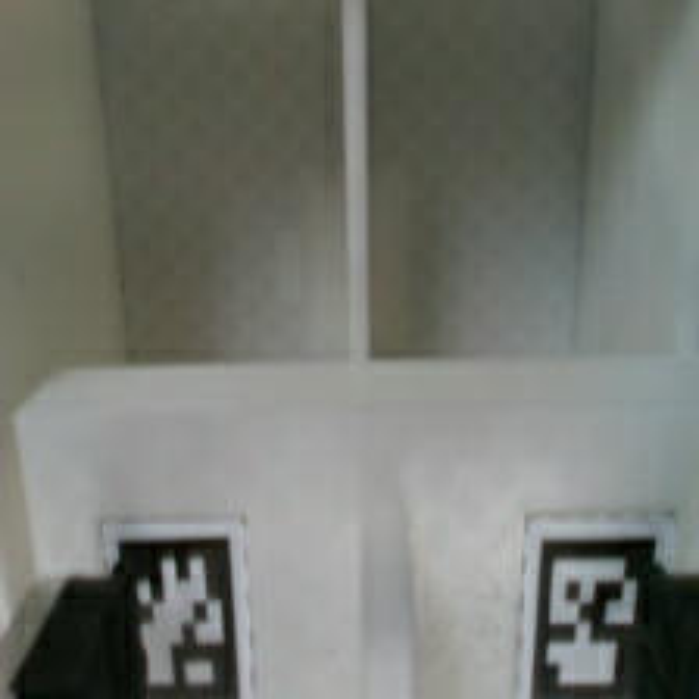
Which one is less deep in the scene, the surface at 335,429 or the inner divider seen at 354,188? The surface at 335,429.
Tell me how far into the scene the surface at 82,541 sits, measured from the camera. 2.9 in.
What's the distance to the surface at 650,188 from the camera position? 4.1 in.
